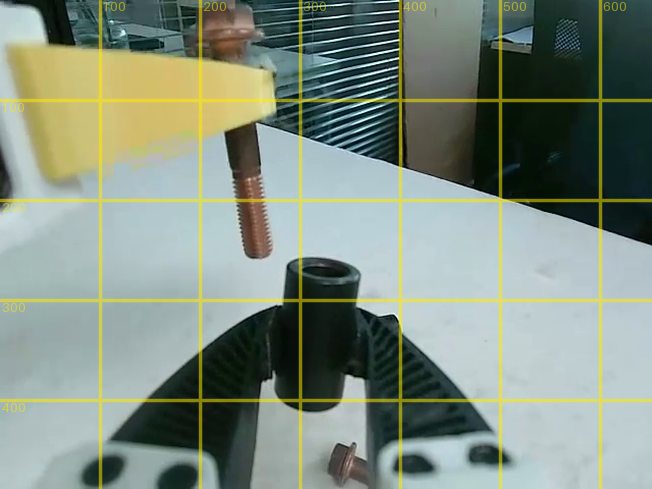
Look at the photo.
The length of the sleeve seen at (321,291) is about 4 cm.
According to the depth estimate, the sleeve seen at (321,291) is 12 cm from the camera.
